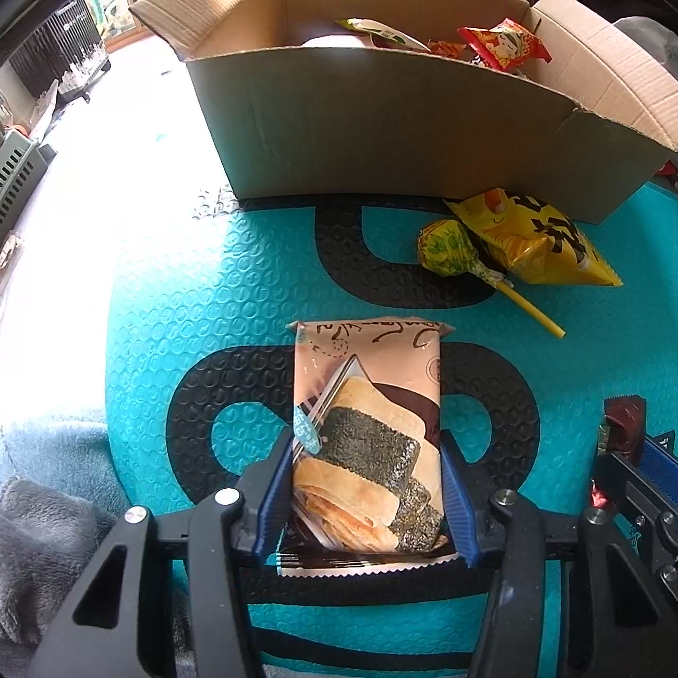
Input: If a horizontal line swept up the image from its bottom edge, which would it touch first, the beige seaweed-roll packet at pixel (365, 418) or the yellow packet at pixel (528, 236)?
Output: the beige seaweed-roll packet
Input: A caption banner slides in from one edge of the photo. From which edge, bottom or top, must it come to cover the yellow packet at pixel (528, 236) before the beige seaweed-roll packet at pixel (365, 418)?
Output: top
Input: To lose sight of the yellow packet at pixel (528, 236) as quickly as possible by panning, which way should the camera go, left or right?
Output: left
